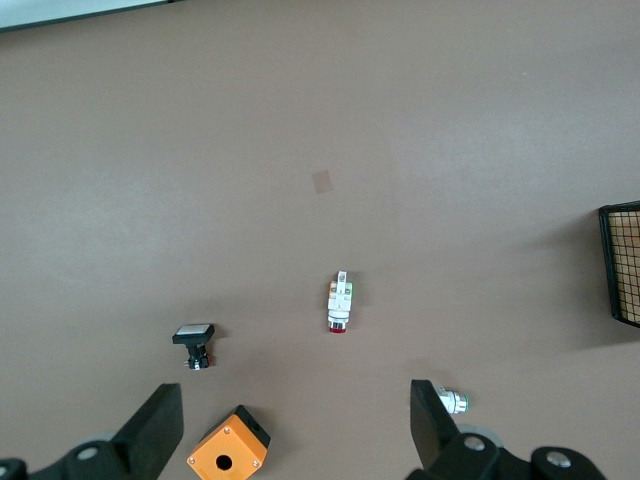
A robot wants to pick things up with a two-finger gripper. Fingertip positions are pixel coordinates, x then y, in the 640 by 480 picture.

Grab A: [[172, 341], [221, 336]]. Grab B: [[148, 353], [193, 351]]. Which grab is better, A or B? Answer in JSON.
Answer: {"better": "A", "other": "finger_hits_object"}

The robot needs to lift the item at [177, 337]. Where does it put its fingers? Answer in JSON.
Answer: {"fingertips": [[196, 317], [201, 375]]}

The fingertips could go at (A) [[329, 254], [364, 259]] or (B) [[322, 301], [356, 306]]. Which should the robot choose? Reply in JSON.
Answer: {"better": "B", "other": "misses"}

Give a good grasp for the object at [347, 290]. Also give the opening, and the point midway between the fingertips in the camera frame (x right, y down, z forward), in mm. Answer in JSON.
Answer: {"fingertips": [[321, 298], [357, 302]], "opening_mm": 50, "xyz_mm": [23, 78, 540]}

